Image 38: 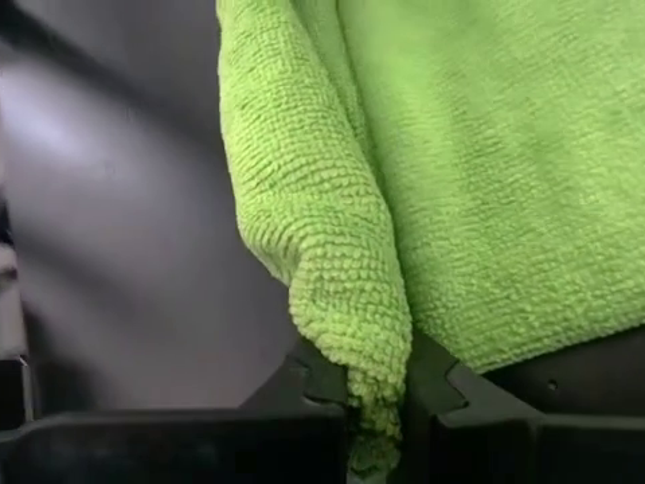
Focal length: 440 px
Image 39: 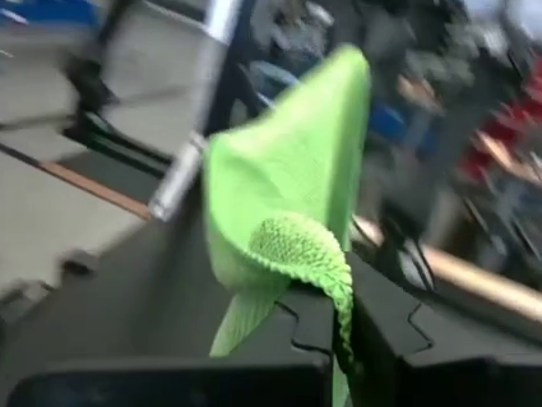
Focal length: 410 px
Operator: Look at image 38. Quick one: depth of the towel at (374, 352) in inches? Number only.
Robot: 2.9
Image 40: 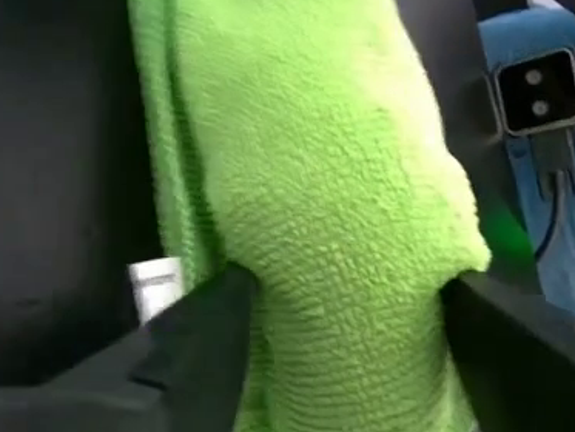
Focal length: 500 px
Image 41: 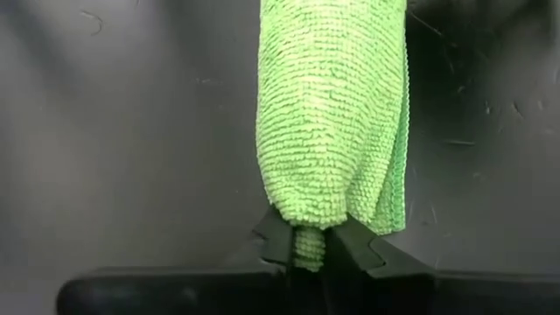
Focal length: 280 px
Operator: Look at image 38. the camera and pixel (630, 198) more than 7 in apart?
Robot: no
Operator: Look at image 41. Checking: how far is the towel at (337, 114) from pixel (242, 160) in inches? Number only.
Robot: 1.8
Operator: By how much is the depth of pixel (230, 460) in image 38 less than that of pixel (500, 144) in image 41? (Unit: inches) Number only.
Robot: 2.8
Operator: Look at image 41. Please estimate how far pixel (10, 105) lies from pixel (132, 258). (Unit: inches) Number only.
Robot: 4.3
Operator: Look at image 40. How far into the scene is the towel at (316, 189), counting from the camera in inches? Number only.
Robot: 3.7
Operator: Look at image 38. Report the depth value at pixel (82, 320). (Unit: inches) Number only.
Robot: 8.5
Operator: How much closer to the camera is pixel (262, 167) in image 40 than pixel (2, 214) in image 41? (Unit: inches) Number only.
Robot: 1.0
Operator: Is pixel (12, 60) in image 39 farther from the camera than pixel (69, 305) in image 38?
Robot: yes
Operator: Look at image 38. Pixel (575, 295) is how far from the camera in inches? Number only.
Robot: 3.7
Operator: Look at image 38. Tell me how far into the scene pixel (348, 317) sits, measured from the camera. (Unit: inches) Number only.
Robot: 3.3
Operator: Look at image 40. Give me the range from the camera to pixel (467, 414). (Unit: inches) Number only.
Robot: 4.1
